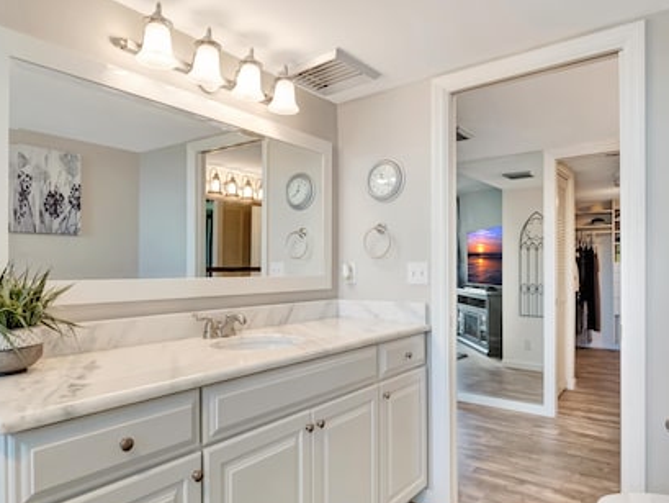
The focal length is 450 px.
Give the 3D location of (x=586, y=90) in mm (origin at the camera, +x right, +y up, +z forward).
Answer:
(1492, 949, 2825)

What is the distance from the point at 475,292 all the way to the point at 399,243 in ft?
13.8

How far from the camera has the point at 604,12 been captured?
185 cm

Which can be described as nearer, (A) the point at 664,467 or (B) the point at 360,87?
(A) the point at 664,467

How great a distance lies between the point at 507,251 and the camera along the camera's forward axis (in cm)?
533

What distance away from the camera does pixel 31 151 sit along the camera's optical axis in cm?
141

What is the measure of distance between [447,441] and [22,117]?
2.27 meters

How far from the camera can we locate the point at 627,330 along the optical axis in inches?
73.4

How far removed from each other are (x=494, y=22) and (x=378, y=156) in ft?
2.79

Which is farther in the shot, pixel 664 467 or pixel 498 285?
pixel 498 285

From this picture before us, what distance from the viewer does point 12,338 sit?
1073mm

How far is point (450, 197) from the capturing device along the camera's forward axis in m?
2.33

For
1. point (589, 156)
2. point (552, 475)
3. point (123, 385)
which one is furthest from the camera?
point (589, 156)

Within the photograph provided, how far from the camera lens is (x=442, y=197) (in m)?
2.31

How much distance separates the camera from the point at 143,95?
1.70m

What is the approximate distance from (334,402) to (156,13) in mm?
1540

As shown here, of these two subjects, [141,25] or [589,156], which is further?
[589,156]

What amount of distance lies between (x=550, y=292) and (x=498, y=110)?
1704mm

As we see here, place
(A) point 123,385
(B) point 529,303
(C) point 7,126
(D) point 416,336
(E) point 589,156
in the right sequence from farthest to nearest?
(B) point 529,303, (E) point 589,156, (D) point 416,336, (C) point 7,126, (A) point 123,385

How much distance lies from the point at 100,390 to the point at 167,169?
1081 millimetres

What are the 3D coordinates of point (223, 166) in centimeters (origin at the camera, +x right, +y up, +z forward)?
(-52, 39, 208)

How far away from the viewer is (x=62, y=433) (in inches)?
35.8

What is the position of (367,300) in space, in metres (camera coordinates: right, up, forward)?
(0.18, -0.28, 2.53)
